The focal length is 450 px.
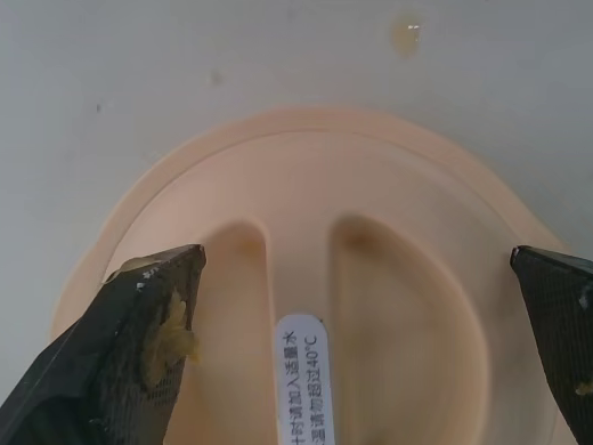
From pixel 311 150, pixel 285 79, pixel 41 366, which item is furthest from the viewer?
pixel 285 79

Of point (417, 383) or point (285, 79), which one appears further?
point (285, 79)

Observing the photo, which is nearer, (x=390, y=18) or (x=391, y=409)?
(x=391, y=409)

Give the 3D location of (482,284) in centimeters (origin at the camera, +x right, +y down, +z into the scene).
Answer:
(4.1, 1.4, 9.7)

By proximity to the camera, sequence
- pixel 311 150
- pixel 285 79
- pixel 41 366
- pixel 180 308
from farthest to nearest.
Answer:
pixel 285 79 > pixel 311 150 > pixel 180 308 > pixel 41 366

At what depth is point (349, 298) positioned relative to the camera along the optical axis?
0.359 ft

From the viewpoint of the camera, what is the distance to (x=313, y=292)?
0.096 m

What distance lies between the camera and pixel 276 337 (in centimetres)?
9.4

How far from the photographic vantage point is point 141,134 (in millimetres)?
142

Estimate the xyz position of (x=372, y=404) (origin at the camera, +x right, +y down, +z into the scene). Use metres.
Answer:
(0.018, 0.043, 0.104)

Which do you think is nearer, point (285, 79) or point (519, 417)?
point (519, 417)

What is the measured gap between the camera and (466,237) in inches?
3.94

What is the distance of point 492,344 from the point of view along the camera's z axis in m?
0.095

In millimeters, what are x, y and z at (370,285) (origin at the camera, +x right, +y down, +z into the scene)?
(18, 15, 109)

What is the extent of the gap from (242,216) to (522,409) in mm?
74

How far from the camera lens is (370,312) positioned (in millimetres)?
109

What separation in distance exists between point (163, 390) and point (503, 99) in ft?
0.366

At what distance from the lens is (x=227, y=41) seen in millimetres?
138

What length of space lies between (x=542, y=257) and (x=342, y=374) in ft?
0.160

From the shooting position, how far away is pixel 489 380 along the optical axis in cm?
9.3

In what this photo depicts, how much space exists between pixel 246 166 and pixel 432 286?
52 millimetres

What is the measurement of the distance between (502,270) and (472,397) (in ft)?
0.093

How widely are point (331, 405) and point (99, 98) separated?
0.382 ft
